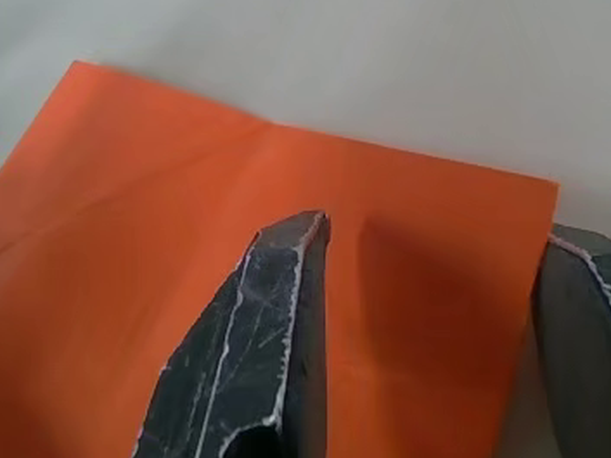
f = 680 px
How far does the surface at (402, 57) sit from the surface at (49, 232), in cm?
8.5 centimetres
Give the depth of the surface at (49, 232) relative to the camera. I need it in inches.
6.1 inches
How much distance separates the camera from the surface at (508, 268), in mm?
97 millimetres
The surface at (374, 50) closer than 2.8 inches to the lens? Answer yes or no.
No
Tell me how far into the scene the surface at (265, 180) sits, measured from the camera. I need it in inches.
5.1 inches
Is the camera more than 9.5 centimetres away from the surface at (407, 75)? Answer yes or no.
Yes
